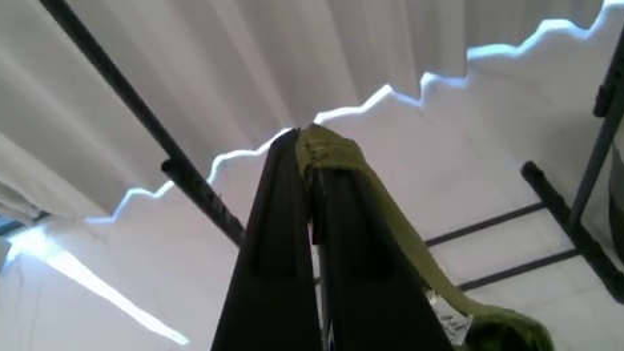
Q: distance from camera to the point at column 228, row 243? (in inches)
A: I'd estimate 55.9 inches.
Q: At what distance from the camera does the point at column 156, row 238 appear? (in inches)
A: Roughly 59.2 inches from the viewpoint.
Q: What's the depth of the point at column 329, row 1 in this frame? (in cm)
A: I'd say 121.0 centimetres.
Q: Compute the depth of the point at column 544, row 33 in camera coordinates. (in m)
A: The camera is 1.543 metres from the point at column 544, row 33.
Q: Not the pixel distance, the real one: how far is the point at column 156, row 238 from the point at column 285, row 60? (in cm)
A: approx 77.1 centimetres
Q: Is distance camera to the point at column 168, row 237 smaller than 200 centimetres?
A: yes
